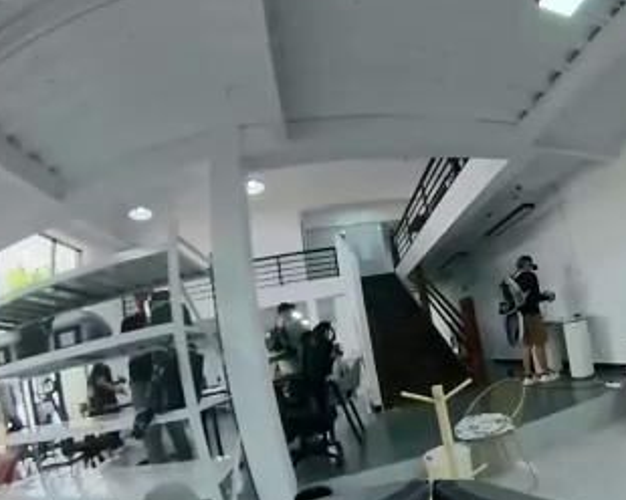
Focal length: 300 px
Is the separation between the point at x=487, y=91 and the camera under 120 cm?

no

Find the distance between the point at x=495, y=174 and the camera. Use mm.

2819 mm

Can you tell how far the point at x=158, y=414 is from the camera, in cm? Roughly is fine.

141 cm

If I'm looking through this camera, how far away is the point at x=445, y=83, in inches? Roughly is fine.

80 in

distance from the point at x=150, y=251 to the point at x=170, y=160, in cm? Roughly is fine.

100 cm

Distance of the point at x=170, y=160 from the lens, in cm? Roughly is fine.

242 cm

